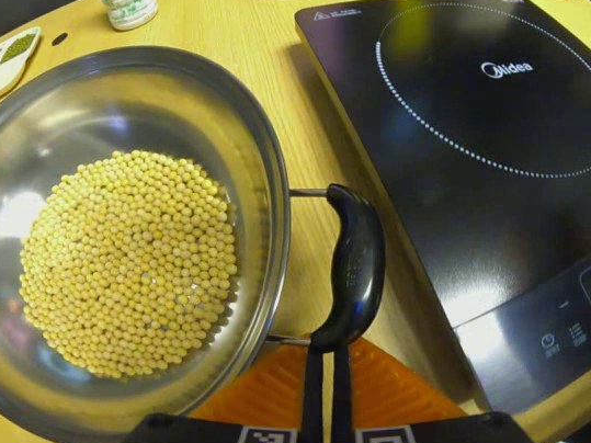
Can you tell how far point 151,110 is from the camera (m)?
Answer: 0.233 metres
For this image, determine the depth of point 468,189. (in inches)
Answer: 6.9 inches
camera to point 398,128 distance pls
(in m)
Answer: 0.193 metres
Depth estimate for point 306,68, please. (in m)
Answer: 0.289 metres
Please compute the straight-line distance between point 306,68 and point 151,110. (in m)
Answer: 0.145 metres
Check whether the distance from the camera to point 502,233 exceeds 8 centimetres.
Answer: yes
